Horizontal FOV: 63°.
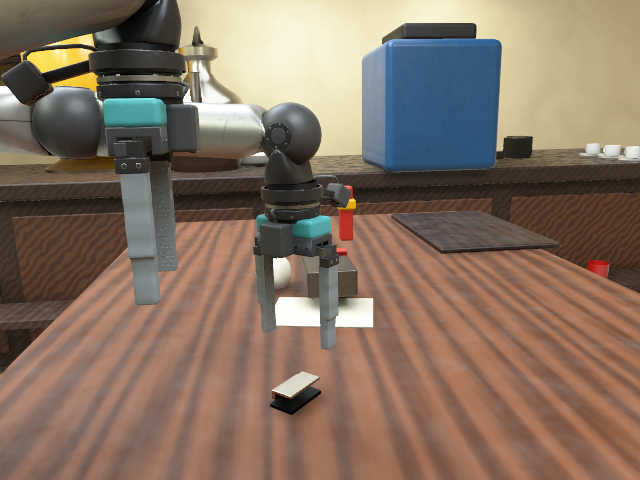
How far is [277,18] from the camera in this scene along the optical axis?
12.633 ft

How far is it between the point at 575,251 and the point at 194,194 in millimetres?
2021

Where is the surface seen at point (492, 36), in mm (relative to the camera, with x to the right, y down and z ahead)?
(1336, -1576, 4065)

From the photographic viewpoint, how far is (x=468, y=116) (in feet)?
8.029

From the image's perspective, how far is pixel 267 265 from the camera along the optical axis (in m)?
0.633

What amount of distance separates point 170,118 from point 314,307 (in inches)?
23.76

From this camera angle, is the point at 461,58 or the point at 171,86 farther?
the point at 461,58

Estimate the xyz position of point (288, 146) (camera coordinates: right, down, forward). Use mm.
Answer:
(-33, -97, 547)

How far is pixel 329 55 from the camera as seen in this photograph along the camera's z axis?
3.952 meters

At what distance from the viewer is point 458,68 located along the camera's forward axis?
2393mm

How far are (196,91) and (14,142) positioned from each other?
1.974 m

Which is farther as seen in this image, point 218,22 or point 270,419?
point 218,22

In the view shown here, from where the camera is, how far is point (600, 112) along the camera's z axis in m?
4.304

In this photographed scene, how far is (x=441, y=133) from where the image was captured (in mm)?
2450

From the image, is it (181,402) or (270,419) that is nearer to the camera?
(270,419)

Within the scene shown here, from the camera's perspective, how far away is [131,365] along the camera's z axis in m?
0.746

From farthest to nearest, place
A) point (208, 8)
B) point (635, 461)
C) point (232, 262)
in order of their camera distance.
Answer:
point (208, 8)
point (232, 262)
point (635, 461)

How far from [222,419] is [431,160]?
2.057 m

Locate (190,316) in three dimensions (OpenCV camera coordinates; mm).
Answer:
(-229, 135, 929)

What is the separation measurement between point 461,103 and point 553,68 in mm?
2245

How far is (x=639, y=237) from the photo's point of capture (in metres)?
2.857

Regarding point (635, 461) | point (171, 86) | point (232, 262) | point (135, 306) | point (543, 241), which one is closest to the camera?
point (171, 86)

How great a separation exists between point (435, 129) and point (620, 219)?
1.211m
